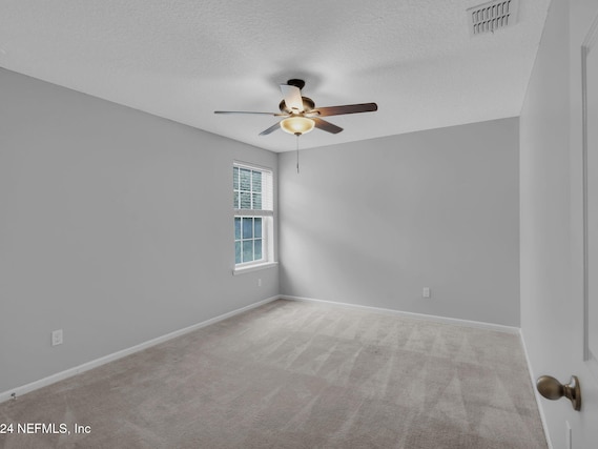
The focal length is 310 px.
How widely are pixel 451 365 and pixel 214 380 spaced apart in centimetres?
211

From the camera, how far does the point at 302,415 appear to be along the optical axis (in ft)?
7.01

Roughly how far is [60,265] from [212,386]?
1656mm

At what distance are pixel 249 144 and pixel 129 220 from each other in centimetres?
212

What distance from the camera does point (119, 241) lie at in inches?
124

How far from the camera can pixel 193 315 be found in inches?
153

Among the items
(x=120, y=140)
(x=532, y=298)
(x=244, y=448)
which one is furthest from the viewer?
(x=120, y=140)

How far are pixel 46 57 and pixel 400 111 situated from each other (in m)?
3.07

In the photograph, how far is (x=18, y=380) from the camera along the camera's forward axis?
2.49 m

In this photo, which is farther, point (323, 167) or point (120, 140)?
point (323, 167)

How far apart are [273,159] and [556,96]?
410 cm

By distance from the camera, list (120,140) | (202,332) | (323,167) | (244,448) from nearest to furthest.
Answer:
(244,448) → (120,140) → (202,332) → (323,167)

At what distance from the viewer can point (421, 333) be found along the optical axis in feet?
11.7

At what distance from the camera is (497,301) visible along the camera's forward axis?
3578 mm

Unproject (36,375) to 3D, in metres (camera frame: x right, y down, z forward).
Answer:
(-2.11, 1.22, 2.58)

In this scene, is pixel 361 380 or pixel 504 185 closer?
pixel 361 380

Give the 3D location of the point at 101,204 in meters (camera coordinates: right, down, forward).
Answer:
(-1.86, -0.19, 3.00)

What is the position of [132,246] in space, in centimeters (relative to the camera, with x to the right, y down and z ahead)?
(-171, 23, 326)

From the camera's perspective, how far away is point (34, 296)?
8.47ft

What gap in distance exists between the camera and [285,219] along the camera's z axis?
5275 millimetres

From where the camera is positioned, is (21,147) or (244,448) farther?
(21,147)

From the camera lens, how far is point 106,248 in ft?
9.99

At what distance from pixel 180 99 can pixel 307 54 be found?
146 cm
